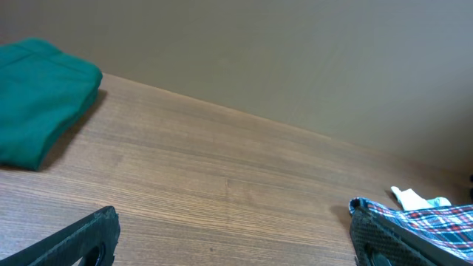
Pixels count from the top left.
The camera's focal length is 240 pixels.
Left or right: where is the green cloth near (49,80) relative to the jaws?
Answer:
Left
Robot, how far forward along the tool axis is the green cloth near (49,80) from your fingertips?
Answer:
Roughly 29 cm
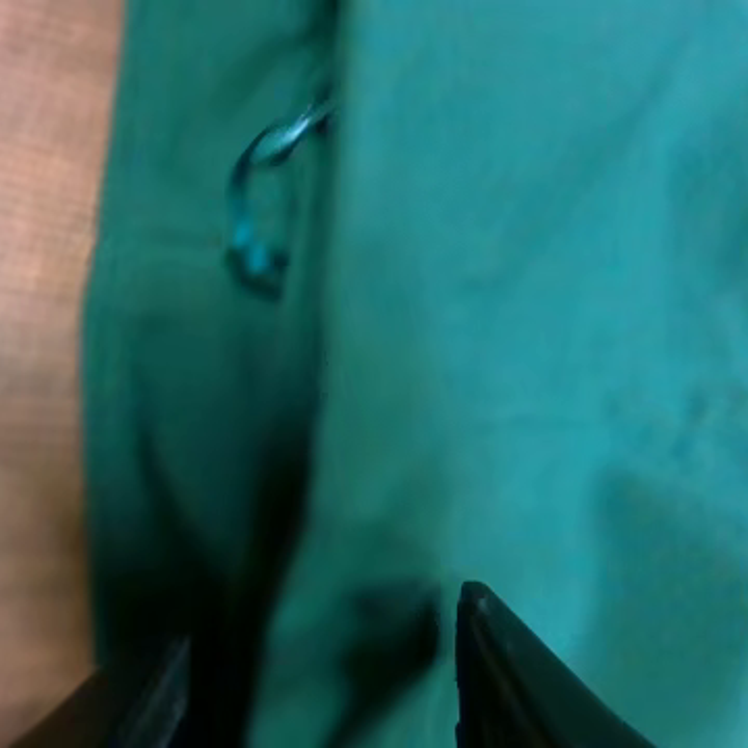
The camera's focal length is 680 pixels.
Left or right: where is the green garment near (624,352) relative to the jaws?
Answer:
Right
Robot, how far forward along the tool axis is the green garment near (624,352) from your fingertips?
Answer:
Roughly 7 cm
